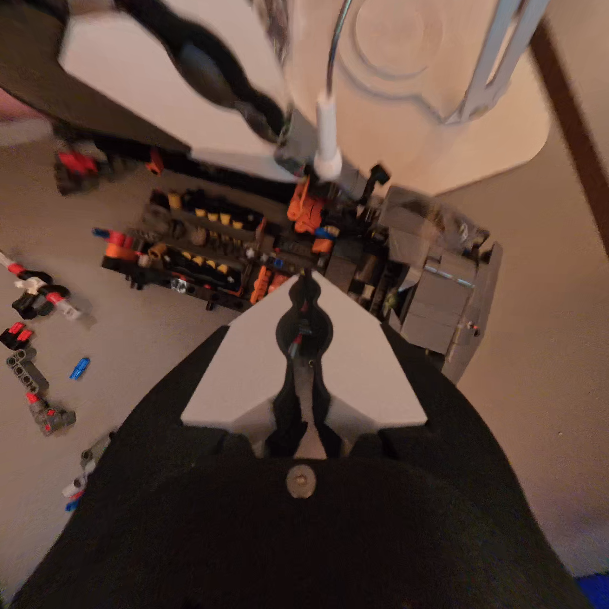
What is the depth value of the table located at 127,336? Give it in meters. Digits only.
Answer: 0.187
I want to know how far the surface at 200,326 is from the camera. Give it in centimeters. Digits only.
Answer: 18.7
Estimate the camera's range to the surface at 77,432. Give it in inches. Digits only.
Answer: 7.4
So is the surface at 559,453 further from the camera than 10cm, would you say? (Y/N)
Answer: Y
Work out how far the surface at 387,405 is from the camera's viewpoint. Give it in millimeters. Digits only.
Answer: 68
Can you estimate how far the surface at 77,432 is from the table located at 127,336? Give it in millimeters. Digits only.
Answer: 79
